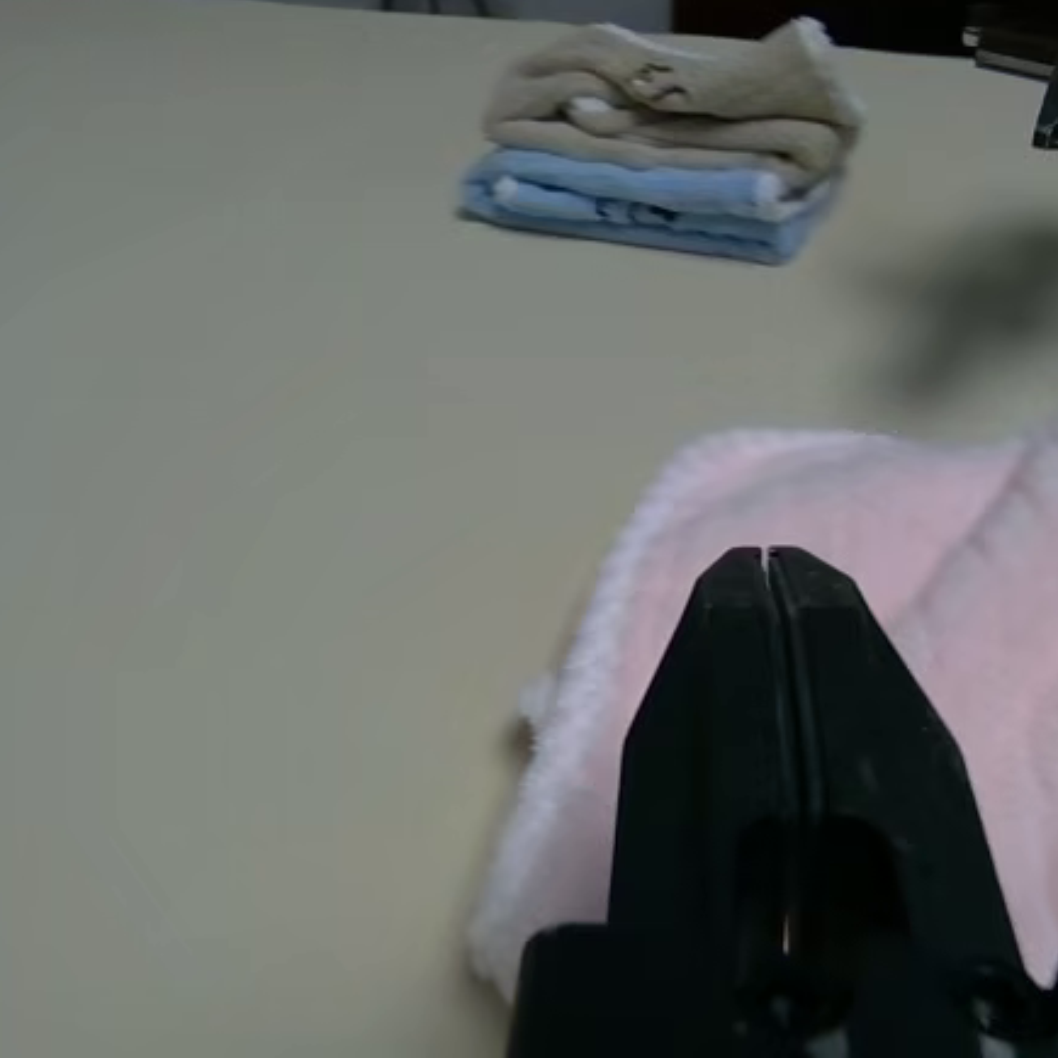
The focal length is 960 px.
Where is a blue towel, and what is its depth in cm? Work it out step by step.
Position in the image: (708, 212)
Opposite edges: (469, 176), (813, 224)
Apparent size = √((813 - 469)² + (224 - 176)²) = 347 px
True size ≈ 16.7 cm
Distance = focal length · true size / apparent size = 960 · 16.7 / 347 = 46.2 cm
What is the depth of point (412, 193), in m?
0.51
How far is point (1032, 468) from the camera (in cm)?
24.9
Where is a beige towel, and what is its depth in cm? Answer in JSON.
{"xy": [606, 96], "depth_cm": 44.3}
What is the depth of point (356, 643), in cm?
26.1
